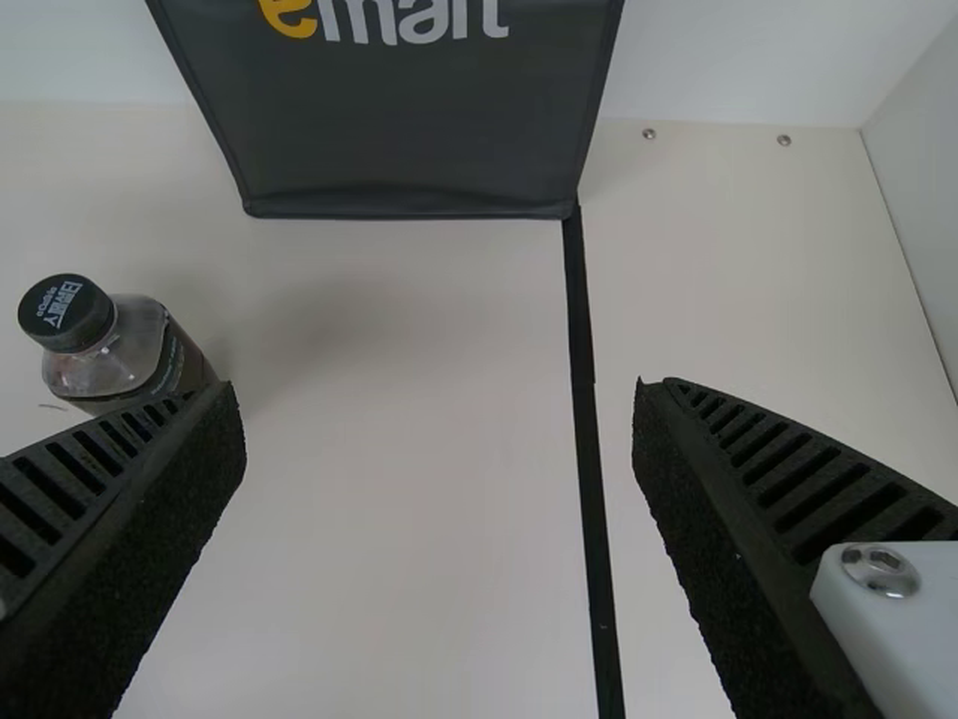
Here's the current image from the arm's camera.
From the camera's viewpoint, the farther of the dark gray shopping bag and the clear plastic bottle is the dark gray shopping bag.
